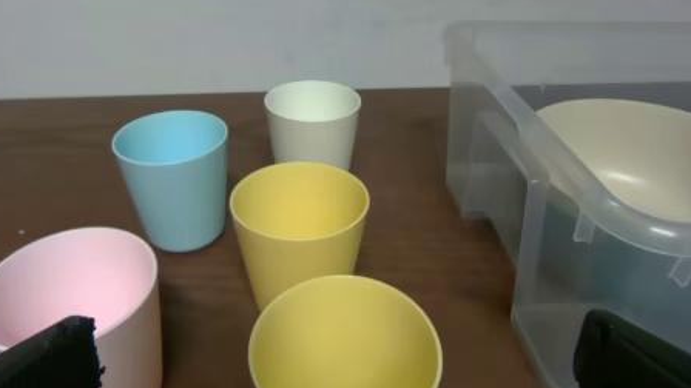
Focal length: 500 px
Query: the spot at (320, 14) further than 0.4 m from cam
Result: yes
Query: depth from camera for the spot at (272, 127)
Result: It's about 0.378 m away.
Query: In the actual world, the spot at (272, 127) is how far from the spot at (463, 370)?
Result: Approximately 0.212 m.
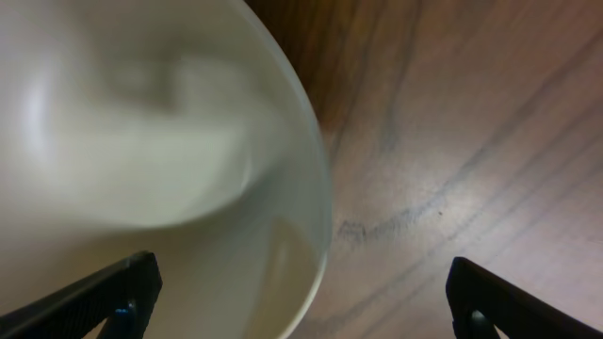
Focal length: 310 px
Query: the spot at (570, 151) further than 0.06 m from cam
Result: yes
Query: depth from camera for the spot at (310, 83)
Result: It's about 0.141 m away.
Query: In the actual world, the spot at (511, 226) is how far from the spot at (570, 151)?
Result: Approximately 0.046 m.
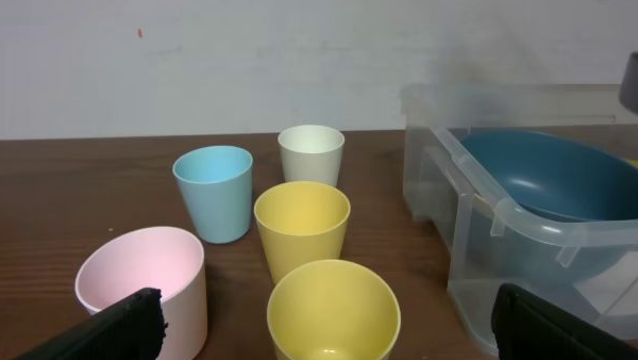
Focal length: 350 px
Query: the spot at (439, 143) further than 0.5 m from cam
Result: no
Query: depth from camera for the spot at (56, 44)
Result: It's about 0.503 m away.
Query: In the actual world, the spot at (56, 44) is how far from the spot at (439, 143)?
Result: Approximately 0.557 m.
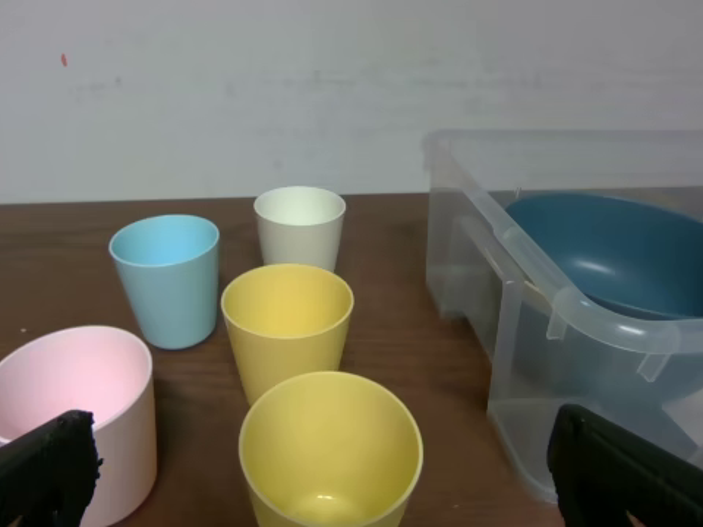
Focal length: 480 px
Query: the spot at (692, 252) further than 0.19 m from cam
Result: yes
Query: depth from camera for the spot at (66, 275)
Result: It's about 0.424 m away.
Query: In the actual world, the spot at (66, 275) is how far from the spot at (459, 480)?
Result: Approximately 0.377 m.
